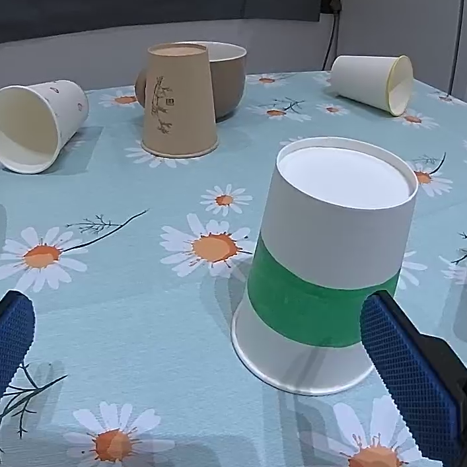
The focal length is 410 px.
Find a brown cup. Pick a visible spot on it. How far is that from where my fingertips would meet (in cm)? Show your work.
Where the fingertips would meet: at (193, 286), depth ≈ 13.1 cm
Brown cup: at (178, 101), depth ≈ 32.5 cm
Ahead = object depth - fingertip depth = 32.5 - 13.1 = 19.4 cm
Right of the fingertips ≈ -1.3 cm
Down from the fingertips ≈ -9.8 cm
Distance = sqrt(ahead^2 + right^2 + down^2) = sqrt(19.4^2 + (-1.3)^2 + (-9.8)^2) = 21.8 cm
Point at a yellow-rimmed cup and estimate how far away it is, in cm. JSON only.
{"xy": [375, 83], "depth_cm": 43.0}
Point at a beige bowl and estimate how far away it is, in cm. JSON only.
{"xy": [230, 78], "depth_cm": 38.5}
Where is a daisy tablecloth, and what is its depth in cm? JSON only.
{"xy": [131, 345], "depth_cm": 17.7}
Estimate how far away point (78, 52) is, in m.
0.96
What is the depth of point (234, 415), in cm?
14.5
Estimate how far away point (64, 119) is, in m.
0.32
